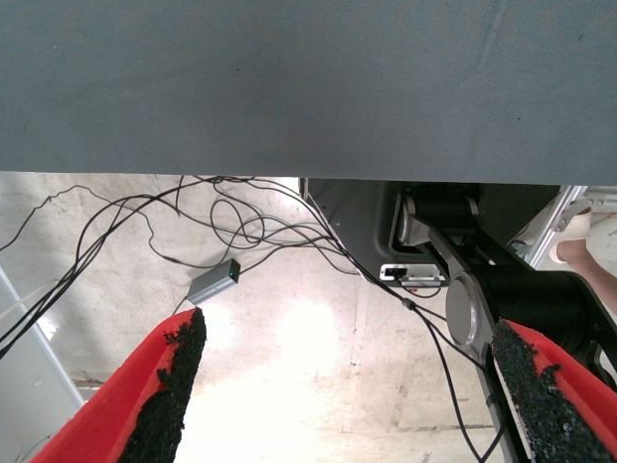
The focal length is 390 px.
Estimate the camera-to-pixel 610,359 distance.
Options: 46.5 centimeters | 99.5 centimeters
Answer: 46.5 centimeters
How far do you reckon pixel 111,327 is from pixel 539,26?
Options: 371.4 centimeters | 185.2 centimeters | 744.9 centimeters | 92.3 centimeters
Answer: 185.2 centimeters
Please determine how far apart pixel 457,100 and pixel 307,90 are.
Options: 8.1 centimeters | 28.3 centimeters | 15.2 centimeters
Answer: 8.1 centimeters
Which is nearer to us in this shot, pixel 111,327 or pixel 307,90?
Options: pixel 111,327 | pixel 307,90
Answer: pixel 307,90
